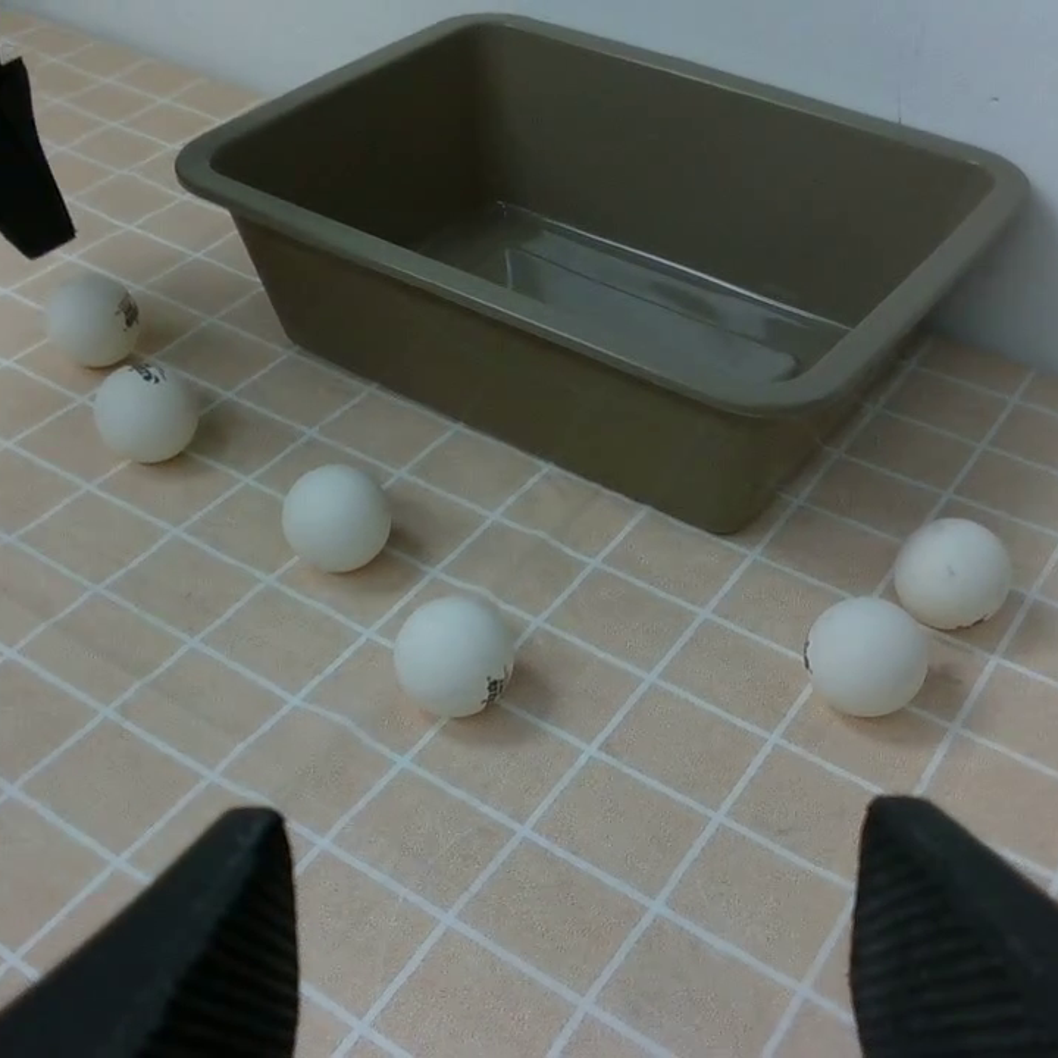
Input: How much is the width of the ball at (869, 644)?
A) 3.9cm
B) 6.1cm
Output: A)
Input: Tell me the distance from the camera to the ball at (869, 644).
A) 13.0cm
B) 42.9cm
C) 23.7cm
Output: B)
